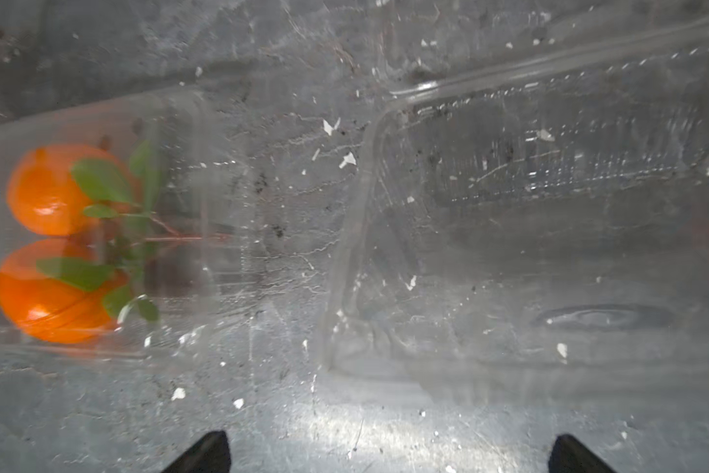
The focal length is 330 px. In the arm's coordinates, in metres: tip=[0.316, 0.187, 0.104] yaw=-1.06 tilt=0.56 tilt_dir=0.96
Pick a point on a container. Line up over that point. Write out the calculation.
Container: at (611, 227)
Spot straight below the gripper: (439, 364)
Gap right in the picture ≈ 0.085 m
Gap up in the picture ≈ 0.070 m
Picture right, in the arm's axes = (cos(yaw), sin(yaw)) = (cos(-1.06), sin(-1.06)) = (0.489, -0.872)
Picture up, in the arm's axes = (-sin(yaw), cos(yaw)) = (0.872, 0.489)
Move = gap right × picture right + gap up × picture up = 0.085 × (0.489, -0.872) + 0.070 × (0.872, 0.489) = (0.103, -0.040) m
Goal = tip + move = (0.316, 0.187) + (0.103, -0.040) = (0.419, 0.147) m
Length of the move = √(0.103² + (-0.040)²) = 0.110 m
Lined up before moving (within 0.02 m)? 0.110 ≥ 0.02, so no
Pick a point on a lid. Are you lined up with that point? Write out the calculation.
Lid: at (484, 17)
Spot straight below the gripper: (439, 364)
Gap right in the picture ≈ 0.026 m
Gap up in the picture ≈ 0.177 m
Picture right, in the arm's axes = (cos(yaw), sin(yaw)) = (cos(-1.06), sin(-1.06)) = (0.489, -0.872)
Picture up, in the arm's axes = (-sin(yaw), cos(yaw)) = (0.872, 0.489)
Move = gap right × picture right + gap up × picture up = 0.026 × (0.489, -0.872) + 0.177 × (0.872, 0.489) = (0.167, 0.064) m
Goal = tip + move = (0.316, 0.187) + (0.167, 0.064) = (0.483, 0.251) m
Length of the move = √(0.167² + 0.064²) = 0.179 m
Lined up (within 0.02 m)? 0.179 ≥ 0.02, so no
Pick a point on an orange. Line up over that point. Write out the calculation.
Orange: at (57, 312)
Spot straight below the gripper: (439, 364)
Gap right in the picture ≈ -0.197 m
Gap up in the picture ≈ 0.027 m
Picture right, in the arm's axes = (cos(yaw), sin(yaw)) = (cos(-1.06), sin(-1.06)) = (0.489, -0.872)
Picture up, in the arm's axes = (-sin(yaw), cos(yaw)) = (0.872, 0.489)
Move = gap right × picture right + gap up × picture up = -0.197 × (0.489, -0.872) + 0.027 × (0.872, 0.489) = (-0.073, 0.185) m
Goal = tip + move = (0.316, 0.187) + (-0.073, 0.185) = (0.243, 0.372) m
Length of the move = √((-0.073)² + 0.185²) = 0.199 m
Lined up before moving (within 0.02 m)? 0.199 ≥ 0.02, so no
